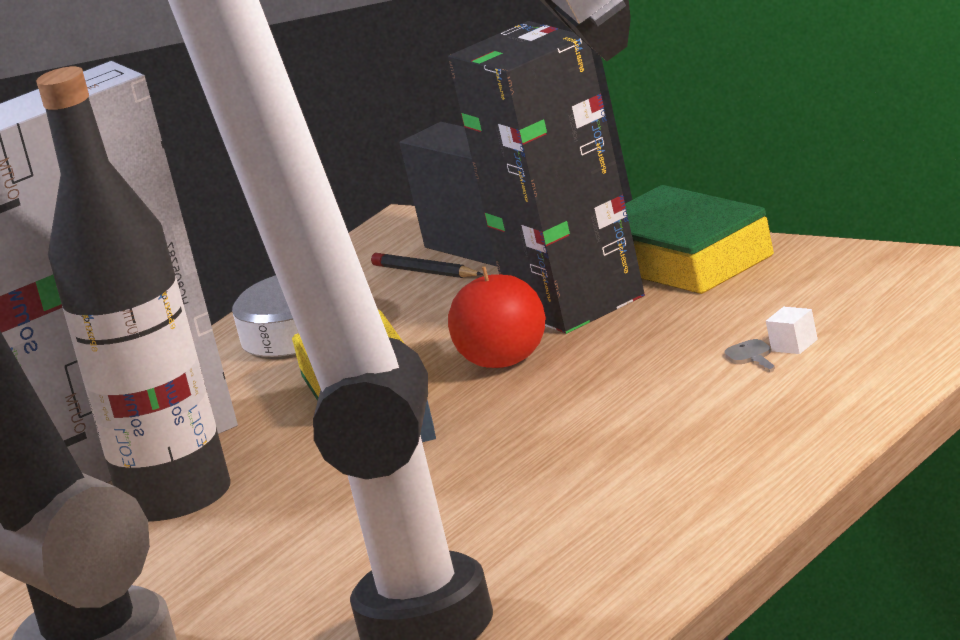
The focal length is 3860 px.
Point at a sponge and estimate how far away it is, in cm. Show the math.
Location: (696, 237)
Opposite edges: (630, 227), (766, 258)
Size in pixels = sqrt((766 - 630)**2 + (258 - 227)**2) = 139 px
Real size ~ 9.8 cm
Depth = focal length * real size / size in pixels = 3860 * 9.8 / 139 = 272.1 cm
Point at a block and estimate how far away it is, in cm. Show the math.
Location: (791, 330)
Opposite edges: (787, 307), (796, 353)
Size in pixels = sqrt((796 - 787)**2 + (353 - 307)**2) = 47 px
Real size ~ 3.2 cm
Depth = focal length * real size / size in pixels = 3860 * 3.2 / 47 = 262.8 cm
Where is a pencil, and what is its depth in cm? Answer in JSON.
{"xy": [423, 265], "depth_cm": 282.8}
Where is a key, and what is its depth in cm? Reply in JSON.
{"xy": [750, 353], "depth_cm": 256.6}
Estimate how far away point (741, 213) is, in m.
2.706
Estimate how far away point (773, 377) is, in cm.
253.1
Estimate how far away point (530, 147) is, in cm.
262.1
